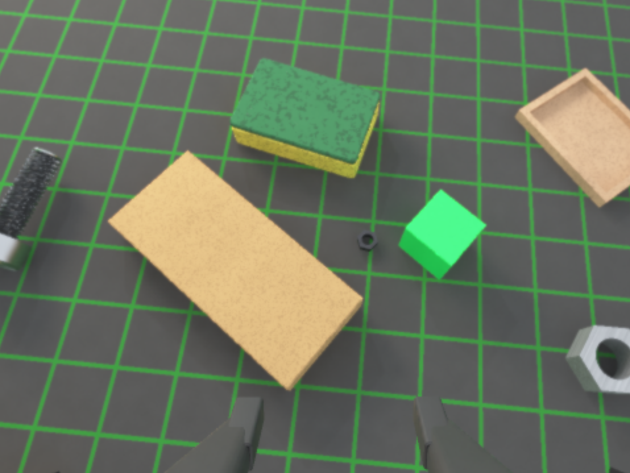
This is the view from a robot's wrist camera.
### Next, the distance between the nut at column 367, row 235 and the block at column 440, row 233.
Around 57 millimetres

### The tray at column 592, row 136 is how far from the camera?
Around 355 millimetres

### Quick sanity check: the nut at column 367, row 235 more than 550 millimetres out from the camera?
Nope

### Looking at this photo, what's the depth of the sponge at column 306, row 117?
Around 339 millimetres

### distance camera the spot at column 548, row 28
Around 394 millimetres

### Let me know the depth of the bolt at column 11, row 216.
Around 326 millimetres

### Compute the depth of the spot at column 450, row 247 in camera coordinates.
Around 295 millimetres

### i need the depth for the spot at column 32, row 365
Around 320 millimetres

